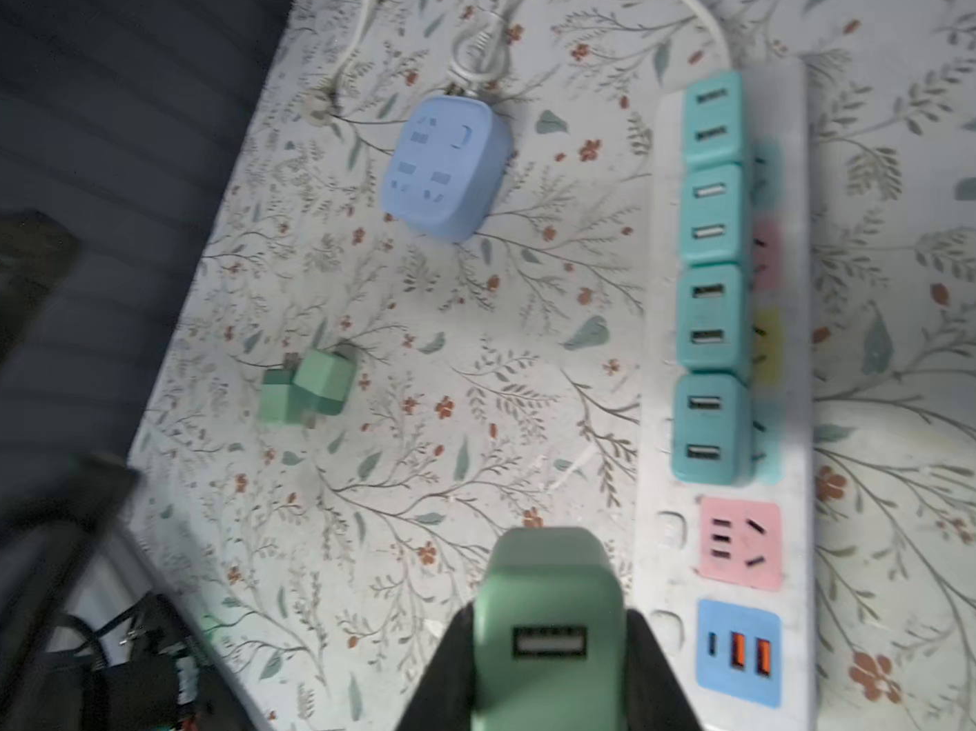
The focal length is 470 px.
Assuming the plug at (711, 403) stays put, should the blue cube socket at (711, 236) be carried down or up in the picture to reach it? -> down
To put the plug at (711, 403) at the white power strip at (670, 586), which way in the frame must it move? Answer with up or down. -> down
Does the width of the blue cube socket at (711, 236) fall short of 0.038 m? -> yes
